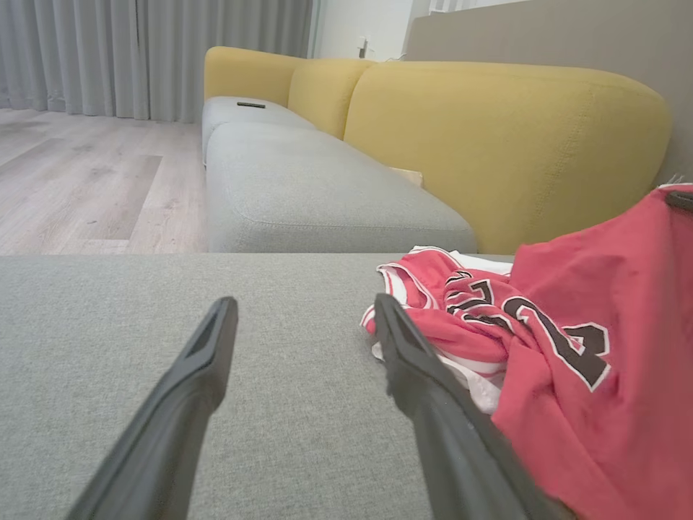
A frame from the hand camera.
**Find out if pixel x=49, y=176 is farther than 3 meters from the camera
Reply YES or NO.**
NO

